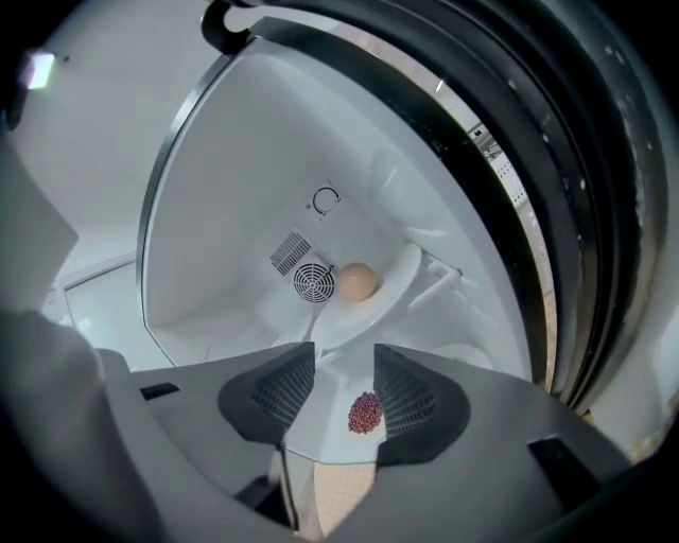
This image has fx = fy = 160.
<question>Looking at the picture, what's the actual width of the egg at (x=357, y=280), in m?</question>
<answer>0.04 m.</answer>
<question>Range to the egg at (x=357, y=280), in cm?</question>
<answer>16 cm.</answer>
